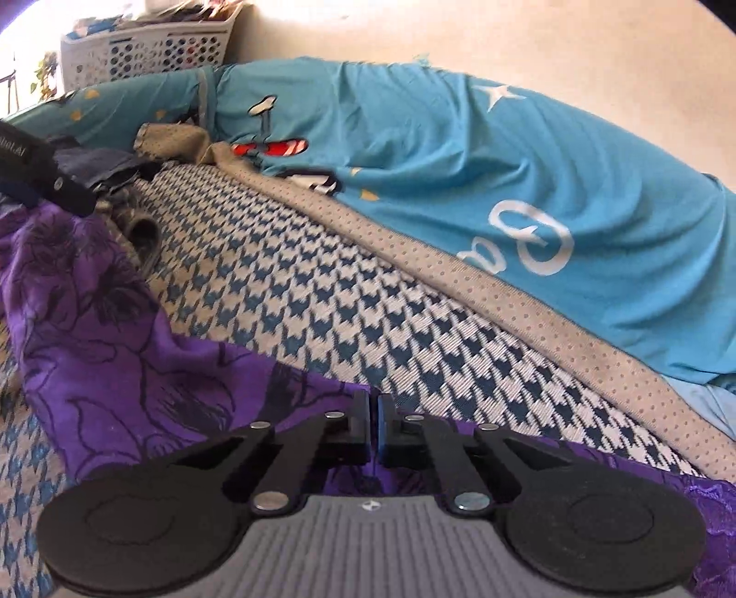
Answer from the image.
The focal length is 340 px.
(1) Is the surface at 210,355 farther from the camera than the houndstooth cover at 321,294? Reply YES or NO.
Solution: NO.
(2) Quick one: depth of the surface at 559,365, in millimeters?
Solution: Its depth is about 208 millimeters.
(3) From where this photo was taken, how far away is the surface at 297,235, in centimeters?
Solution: Its depth is about 29.9 centimeters.
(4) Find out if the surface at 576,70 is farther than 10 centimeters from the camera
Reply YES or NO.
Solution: YES.
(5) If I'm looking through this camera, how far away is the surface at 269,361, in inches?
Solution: 6.9 inches.
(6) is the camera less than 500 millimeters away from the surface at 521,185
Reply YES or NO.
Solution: YES.
